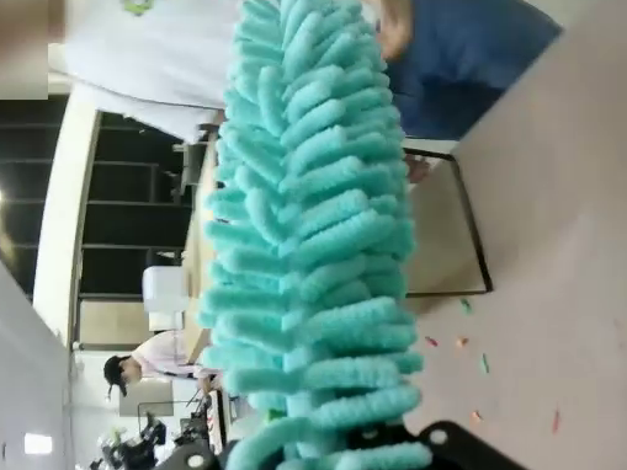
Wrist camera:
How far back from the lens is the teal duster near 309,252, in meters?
Roughly 0.118 meters
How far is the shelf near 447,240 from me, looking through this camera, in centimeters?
Roughly 62.0 centimeters
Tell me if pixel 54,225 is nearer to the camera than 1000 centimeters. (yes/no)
Yes
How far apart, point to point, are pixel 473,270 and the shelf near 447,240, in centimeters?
Roughly 7.1 centimeters
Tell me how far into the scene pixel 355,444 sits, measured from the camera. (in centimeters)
Roughly 10.1 centimeters
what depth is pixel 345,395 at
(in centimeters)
Roughly 10.7 centimeters
